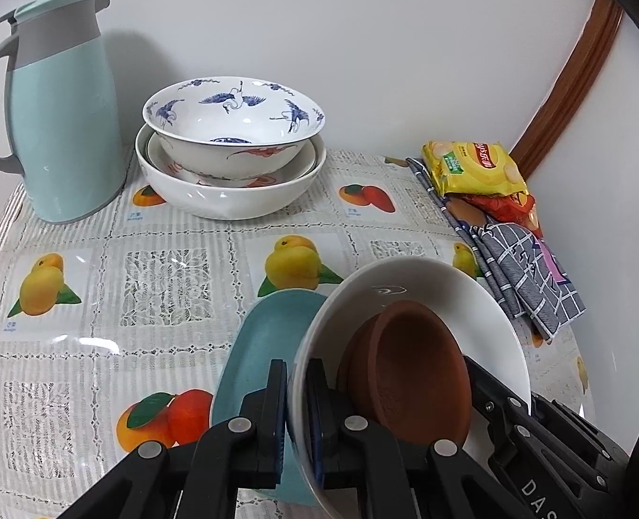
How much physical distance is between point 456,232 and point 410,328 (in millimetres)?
340

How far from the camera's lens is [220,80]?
0.946ft

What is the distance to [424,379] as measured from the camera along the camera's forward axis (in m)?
0.127

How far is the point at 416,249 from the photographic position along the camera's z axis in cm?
34.0

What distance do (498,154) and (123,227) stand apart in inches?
21.87

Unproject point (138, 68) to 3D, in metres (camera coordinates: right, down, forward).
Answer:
(-0.208, -0.243, 0.245)

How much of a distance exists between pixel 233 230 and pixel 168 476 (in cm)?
24.4

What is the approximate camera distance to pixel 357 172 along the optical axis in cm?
41.4

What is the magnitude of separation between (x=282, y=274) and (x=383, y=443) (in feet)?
0.656

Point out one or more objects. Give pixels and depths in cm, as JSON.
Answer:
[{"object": "white bowl", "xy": [432, 291], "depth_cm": 13.6}, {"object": "blue plate", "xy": [262, 343], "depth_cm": 18.6}]

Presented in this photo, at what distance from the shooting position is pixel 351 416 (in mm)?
77

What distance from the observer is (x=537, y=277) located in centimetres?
38.3

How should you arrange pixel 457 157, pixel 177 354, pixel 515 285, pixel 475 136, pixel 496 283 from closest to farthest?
pixel 177 354 → pixel 515 285 → pixel 496 283 → pixel 457 157 → pixel 475 136

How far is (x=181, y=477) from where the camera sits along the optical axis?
0.054 meters

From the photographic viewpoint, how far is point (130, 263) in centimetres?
21.8

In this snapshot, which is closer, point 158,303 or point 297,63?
point 158,303

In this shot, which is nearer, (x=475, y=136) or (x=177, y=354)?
(x=177, y=354)

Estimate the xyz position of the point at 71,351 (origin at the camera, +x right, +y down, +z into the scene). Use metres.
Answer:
(-0.192, 0.065, 0.155)
